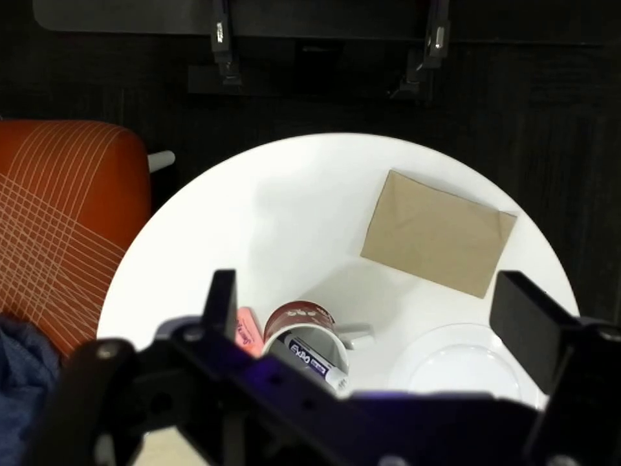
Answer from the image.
<question>How far from the camera would you say the mug at (x=298, y=314) is? Answer in m. Reply in plain English.</question>
<answer>The mug at (x=298, y=314) sits 0.512m from the camera.</answer>
<question>the depth at the marker at (x=309, y=356)? Answer in m. Reply in plain English.</question>
<answer>The image puts the marker at (x=309, y=356) at a depth of 0.509m.</answer>
<question>Which is closer: the point at (x=51, y=265), the point at (x=121, y=77)? Reply in plain English.</question>
<answer>Of the point at (x=51, y=265) and the point at (x=121, y=77), nearest the camera position is the point at (x=51, y=265).</answer>
<question>distance the point at (x=4, y=22) and the mug at (x=298, y=314)
Answer in m. Reply in plain English.</question>
<answer>Going straight from the point at (x=4, y=22) to the mug at (x=298, y=314) covers 1.362m.</answer>
<question>Along the viewing direction, how far away is the point at (x=319, y=125)? Answer in m. Reply in plain English.</question>
<answer>From the lens, the point at (x=319, y=125) is about 1.326m away.</answer>
<question>Looking at this photo, is the point at (x=301, y=243) or the point at (x=4, y=22) farther from where the picture was taken? Reply in plain English.</question>
<answer>Of the point at (x=301, y=243) and the point at (x=4, y=22), the one with the larger depth is the point at (x=4, y=22).</answer>
